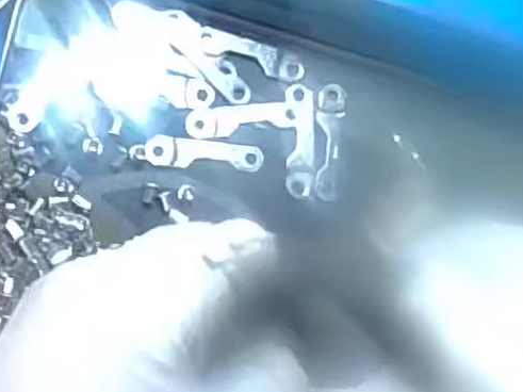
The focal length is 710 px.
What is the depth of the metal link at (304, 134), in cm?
29.0
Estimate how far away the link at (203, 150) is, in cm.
28.2
